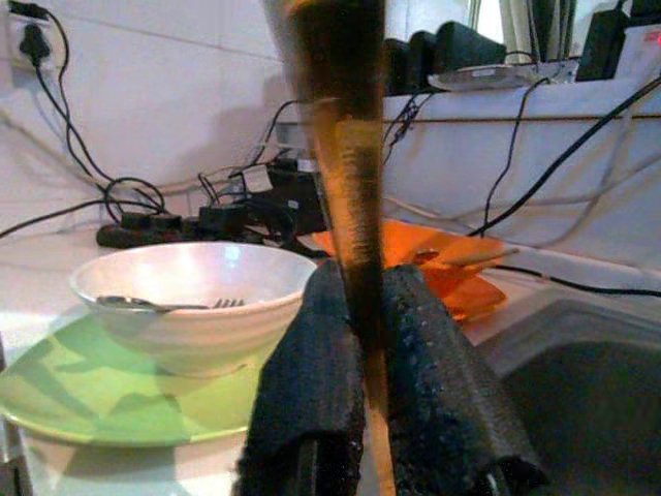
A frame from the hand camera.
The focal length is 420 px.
Tell me the distance from the camera to the green plate at x=94, y=397. (Unit: cm)
24.3
How far are the point at x=342, y=106 and the white bowl at x=191, y=290 from each other (cm)?
29.6
Need to know how much deeper the point at x=59, y=471 is than the thin brown utensil at x=346, y=155. (Unit: cm)
13.6
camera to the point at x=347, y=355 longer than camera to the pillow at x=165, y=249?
no pillow in this image
Does this frame include the orange plate?
yes
Find the depth of the point at x=406, y=268. (Unit: cm)
9.0
